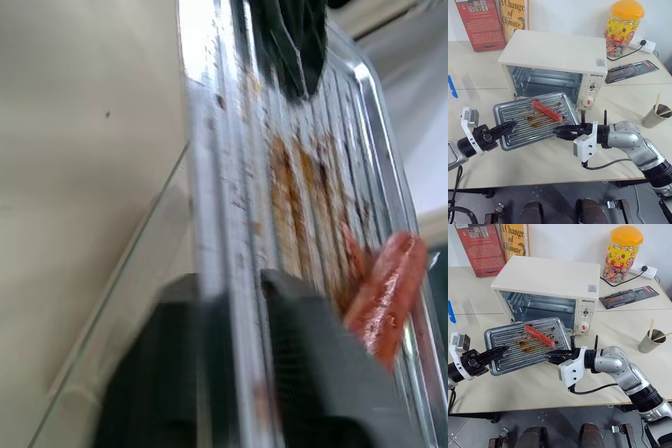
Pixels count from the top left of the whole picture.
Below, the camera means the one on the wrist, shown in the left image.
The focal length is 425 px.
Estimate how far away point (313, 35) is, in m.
0.157
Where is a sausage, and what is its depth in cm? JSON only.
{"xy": [386, 295], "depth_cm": 14.0}
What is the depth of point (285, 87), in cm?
15.4
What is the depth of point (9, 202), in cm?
16.9
